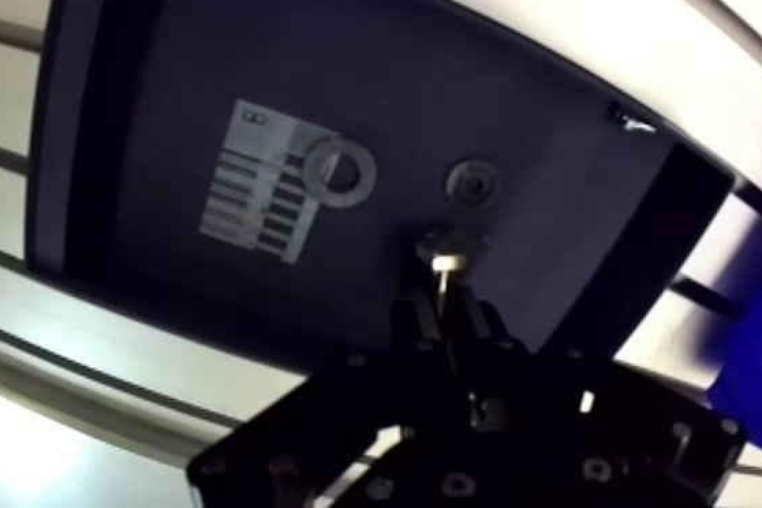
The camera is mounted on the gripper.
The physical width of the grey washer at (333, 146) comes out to 2.3 centimeters.
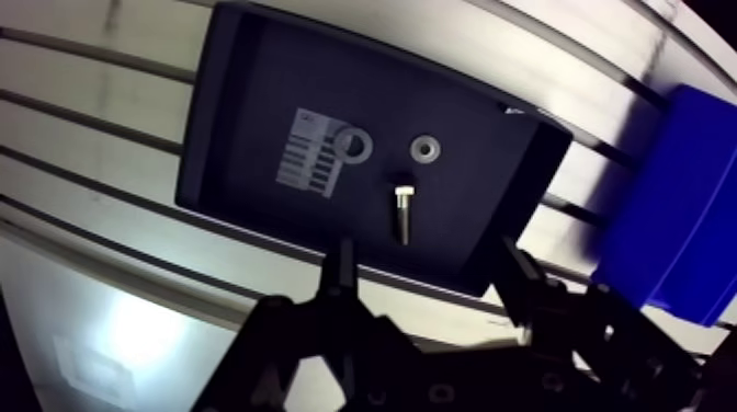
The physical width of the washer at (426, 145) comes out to 1.8 centimeters.
